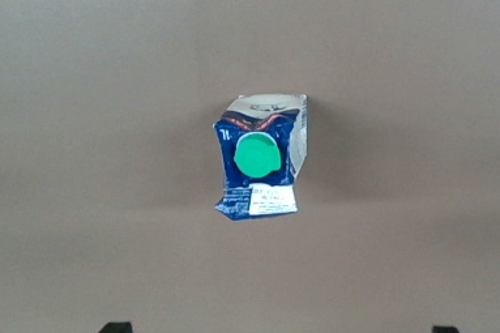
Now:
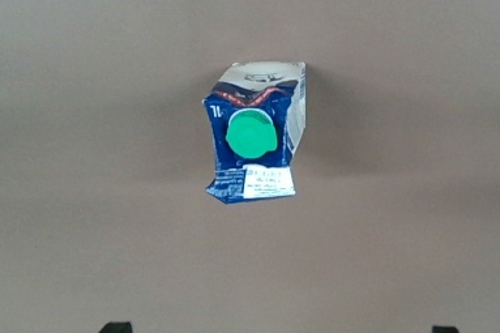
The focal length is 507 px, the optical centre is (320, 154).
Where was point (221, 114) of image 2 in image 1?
[229, 137]
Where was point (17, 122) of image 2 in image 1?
[36, 150]
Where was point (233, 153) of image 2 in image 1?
[240, 173]
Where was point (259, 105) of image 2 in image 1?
[264, 129]
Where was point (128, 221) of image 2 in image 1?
[137, 245]
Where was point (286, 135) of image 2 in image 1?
[289, 157]
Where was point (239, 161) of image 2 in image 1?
[246, 180]
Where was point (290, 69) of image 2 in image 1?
[292, 100]
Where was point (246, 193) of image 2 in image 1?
[251, 210]
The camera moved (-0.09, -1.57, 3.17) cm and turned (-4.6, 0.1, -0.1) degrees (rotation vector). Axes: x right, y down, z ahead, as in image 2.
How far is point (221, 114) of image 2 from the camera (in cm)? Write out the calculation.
Match in image 1: (229, 137)
Lens distortion: small
Without the rotation = (229, 137) rotated by (4.6, -0.1, 0.1) degrees = (228, 96)
Parallax in y = 96 - 114 = -18 px
Pixels from centre = 96 - 154 = -58 px
Depth = (focal length × move down - pixels from centre × move ahead) / parallax = (507 × (-1.57) - (-58) × 3.17) / (-18) = (-795.99 - (-183.86)) / (-18) = -612.13 / (-18) = 34.0 cm
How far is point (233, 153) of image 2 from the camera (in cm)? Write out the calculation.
Match in image 1: (240, 173)
Lens distortion: small
Without the rotation = (240, 173) rotated by (4.6, -0.1, 0.1) degrees = (239, 132)
Parallax in y = 132 - 153 = -21 px
Pixels from centre = 132 - 154 = -22 px
Depth = (focal length × move down - pixels from centre × move ahead) / parallax = (507 × (-1.57) - (-22) × 3.17) / (-21) = (-795.99 - (-69.74)) / (-21) = -726.25 / (-21) = 34.6 cm
